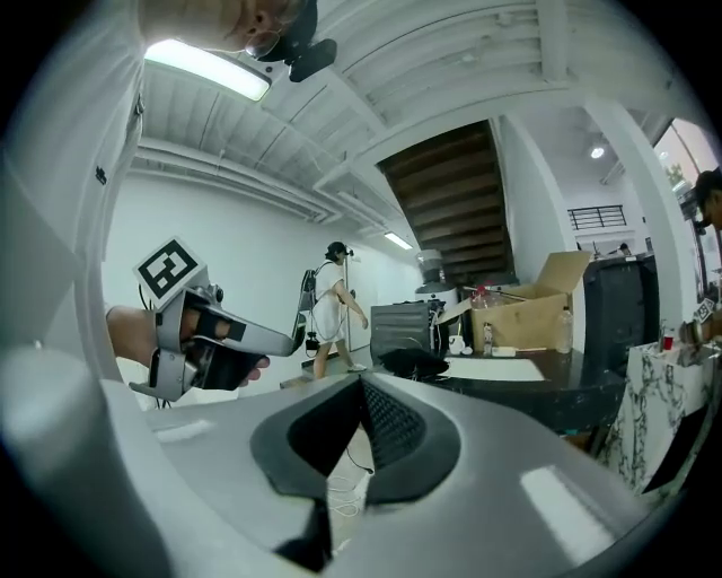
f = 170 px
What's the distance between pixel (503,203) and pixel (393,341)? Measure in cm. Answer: 210.1 cm
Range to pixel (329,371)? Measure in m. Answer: 2.189 m
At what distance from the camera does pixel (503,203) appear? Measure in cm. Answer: 159.7 cm
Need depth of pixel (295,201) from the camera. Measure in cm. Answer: 210.1 cm
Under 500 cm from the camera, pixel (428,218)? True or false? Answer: True
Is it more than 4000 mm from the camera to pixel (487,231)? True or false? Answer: False
